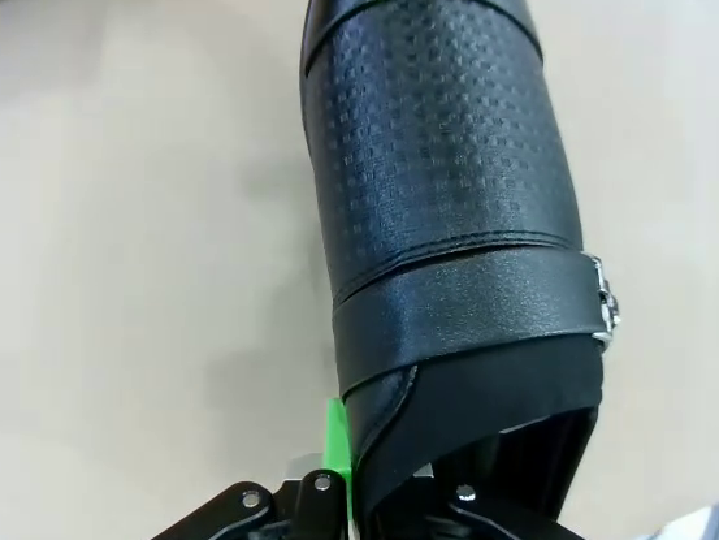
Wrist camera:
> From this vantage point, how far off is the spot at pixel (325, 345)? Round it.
24 cm
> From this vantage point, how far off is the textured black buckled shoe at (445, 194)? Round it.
9 cm
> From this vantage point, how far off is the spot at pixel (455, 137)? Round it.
9 cm
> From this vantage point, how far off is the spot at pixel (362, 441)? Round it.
9 cm
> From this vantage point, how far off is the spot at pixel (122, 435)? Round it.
23 cm
